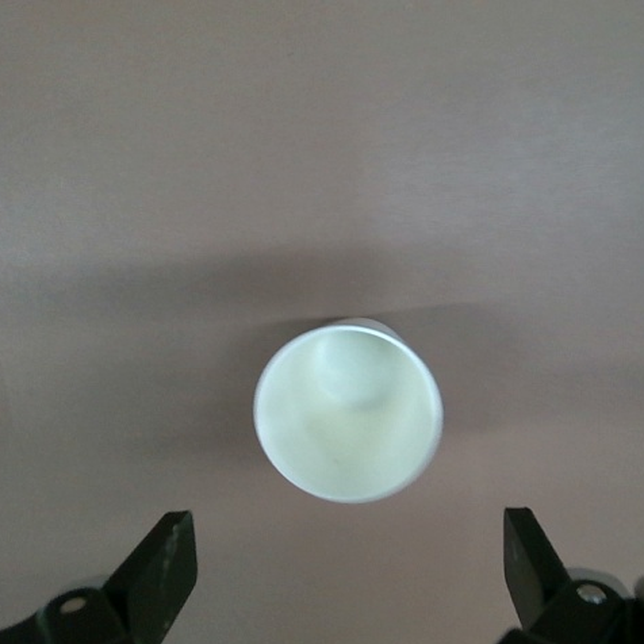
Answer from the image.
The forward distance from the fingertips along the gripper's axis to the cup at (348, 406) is 12.7 centimetres.
